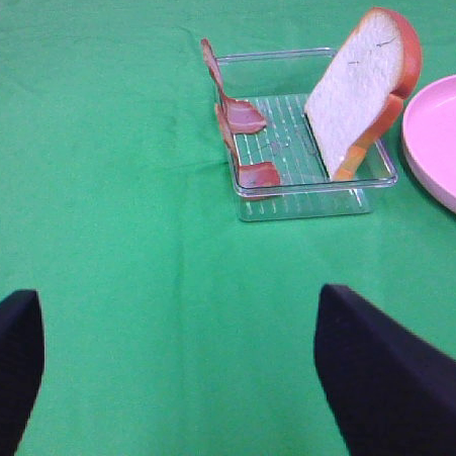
- How far forward along the approach axis does the bread slice at (356, 82) sit relative to the gripper's fingertips (millimetres)? Answer in JSON.
- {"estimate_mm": 343}
- Which way should the end effector shift to line up with the bread slice at (356, 82), left or right? Answer in JSON.
- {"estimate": "right"}
- How far above or below the gripper's pointing line does the bread slice at (356, 82) sit in the in-hand camera (millimetres)? Answer in JSON. Use signs: + is down.
- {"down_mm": -5}
